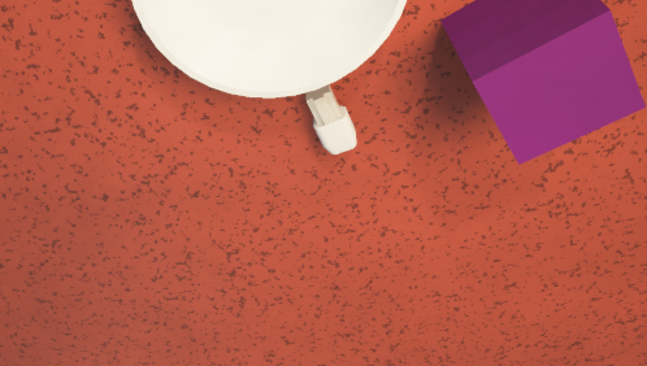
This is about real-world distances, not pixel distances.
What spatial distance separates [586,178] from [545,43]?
0.136m

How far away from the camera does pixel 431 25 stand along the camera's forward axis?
274 millimetres

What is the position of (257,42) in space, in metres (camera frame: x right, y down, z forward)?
(-0.028, -0.060, 0.263)

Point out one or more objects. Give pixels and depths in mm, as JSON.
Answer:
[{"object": "block", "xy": [545, 59], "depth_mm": 233}, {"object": "plug", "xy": [331, 121], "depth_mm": 288}]

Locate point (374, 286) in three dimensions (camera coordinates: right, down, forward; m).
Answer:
(0.030, 0.063, 0.389)

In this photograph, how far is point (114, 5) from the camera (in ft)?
0.822

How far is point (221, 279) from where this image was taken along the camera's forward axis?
0.373 m

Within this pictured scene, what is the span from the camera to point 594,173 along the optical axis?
342 millimetres

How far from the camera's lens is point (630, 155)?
33.6 centimetres

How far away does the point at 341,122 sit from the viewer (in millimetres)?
289

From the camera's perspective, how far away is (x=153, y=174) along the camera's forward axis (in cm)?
31.3

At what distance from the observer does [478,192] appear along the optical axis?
34.4 centimetres
